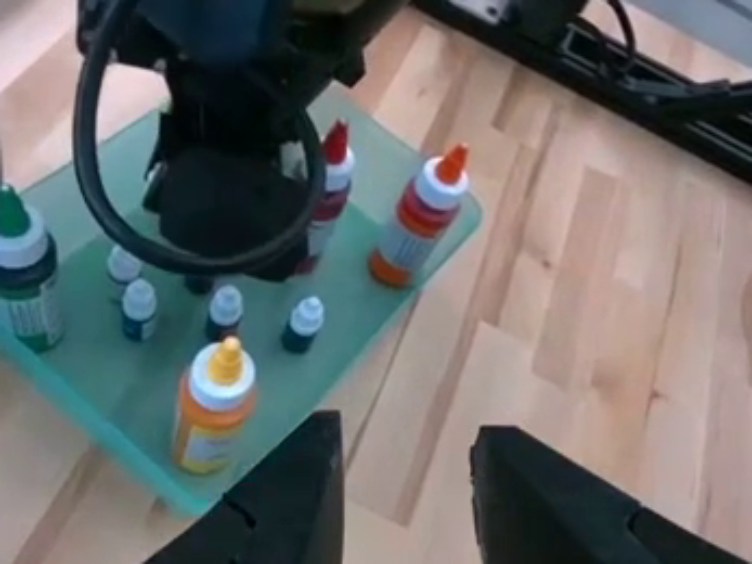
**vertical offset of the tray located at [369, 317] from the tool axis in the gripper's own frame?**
down 96 mm

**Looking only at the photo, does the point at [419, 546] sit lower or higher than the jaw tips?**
lower

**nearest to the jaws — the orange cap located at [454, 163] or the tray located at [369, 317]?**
orange cap

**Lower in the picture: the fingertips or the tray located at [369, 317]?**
the fingertips

